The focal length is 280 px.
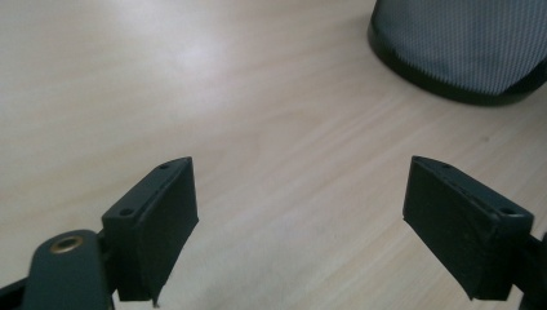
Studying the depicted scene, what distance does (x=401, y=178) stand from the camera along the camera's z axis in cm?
20.8

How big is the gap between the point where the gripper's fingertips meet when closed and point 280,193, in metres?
0.077

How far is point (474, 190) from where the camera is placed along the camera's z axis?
0.073 m

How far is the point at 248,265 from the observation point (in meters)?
0.157

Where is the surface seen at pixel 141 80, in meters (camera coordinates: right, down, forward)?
(-0.112, -0.063, 0.236)

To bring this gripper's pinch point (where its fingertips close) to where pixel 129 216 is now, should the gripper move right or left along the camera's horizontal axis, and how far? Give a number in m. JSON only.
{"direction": "left", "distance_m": 0.043}

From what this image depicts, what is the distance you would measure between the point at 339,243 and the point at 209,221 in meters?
0.081

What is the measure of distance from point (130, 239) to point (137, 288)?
13mm

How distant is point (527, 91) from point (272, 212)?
27.0cm

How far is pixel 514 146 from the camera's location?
9.66 inches

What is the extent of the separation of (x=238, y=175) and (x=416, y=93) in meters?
0.198

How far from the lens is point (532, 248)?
0.207 ft

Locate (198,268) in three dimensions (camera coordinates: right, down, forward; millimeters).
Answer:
(-41, 62, 152)

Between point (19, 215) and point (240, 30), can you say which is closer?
point (19, 215)

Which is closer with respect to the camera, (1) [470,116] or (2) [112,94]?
(2) [112,94]

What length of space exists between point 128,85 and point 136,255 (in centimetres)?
20.4

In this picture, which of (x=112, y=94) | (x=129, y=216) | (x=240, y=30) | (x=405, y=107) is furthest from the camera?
(x=240, y=30)

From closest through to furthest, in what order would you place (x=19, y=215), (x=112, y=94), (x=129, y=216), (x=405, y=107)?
1. (x=129, y=216)
2. (x=19, y=215)
3. (x=112, y=94)
4. (x=405, y=107)

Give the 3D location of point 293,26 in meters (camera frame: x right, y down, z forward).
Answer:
(0.023, -0.149, 0.323)

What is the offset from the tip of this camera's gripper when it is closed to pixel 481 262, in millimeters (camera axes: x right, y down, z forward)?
(40, 18, -47)

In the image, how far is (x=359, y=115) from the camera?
0.802ft

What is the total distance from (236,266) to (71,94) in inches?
7.28

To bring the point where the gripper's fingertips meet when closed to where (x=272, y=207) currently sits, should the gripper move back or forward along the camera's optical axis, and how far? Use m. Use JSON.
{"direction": "forward", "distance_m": 0.068}

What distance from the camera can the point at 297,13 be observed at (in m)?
0.342

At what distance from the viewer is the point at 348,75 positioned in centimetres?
27.8

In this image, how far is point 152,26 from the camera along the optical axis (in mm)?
286

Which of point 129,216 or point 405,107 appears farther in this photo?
point 405,107
